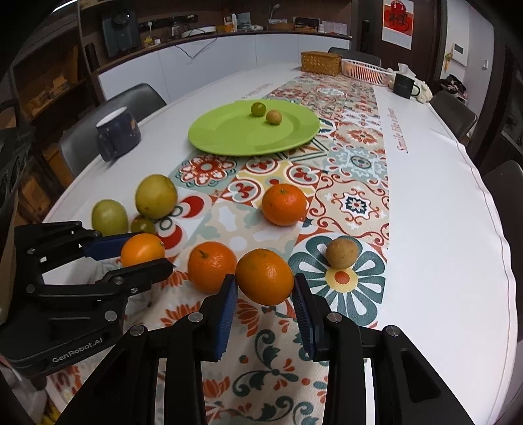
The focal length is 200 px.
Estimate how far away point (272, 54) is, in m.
1.40
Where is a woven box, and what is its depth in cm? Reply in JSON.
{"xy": [320, 62], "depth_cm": 61.3}
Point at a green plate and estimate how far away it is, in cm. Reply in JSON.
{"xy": [227, 130], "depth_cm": 31.3}
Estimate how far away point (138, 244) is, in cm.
12.6
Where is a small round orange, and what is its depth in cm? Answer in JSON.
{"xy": [264, 276], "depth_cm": 10.1}
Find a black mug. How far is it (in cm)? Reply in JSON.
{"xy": [118, 131], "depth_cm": 27.9}
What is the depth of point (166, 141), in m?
0.33
